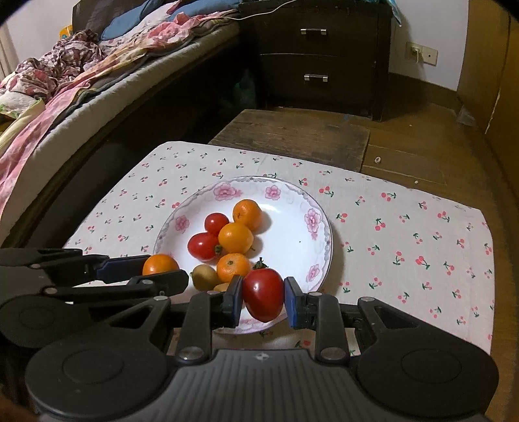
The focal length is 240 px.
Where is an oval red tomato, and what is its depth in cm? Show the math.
Pixel: (262, 287)
Opposite edges: (260, 269), (267, 322)
Size in the image = sqrt((267 - 260)^2 + (322 - 269)^2) = 53 px
True size ≈ 3.2 cm
Distance = focal length * true size / size in the image = 240 * 3.2 / 53 = 14.5 cm
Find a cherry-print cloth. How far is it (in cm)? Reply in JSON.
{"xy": [417, 251], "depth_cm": 23.4}
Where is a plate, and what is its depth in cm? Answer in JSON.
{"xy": [292, 241], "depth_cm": 26.2}
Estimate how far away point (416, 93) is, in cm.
94.9
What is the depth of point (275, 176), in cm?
32.9
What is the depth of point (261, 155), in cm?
36.4
